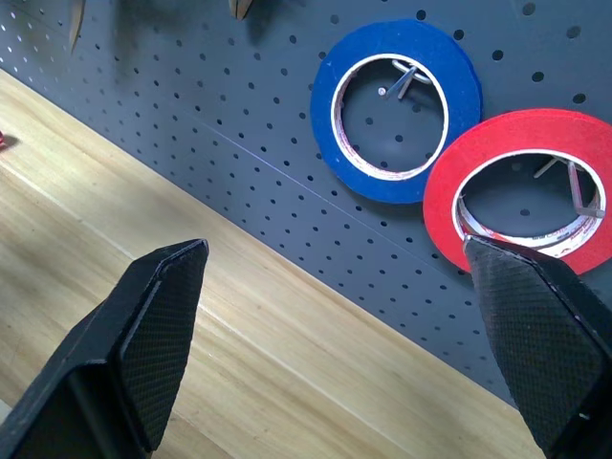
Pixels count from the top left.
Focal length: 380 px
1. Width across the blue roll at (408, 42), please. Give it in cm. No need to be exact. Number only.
9
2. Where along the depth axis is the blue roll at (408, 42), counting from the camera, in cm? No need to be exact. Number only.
19
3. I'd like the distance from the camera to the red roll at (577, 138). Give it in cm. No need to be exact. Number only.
17
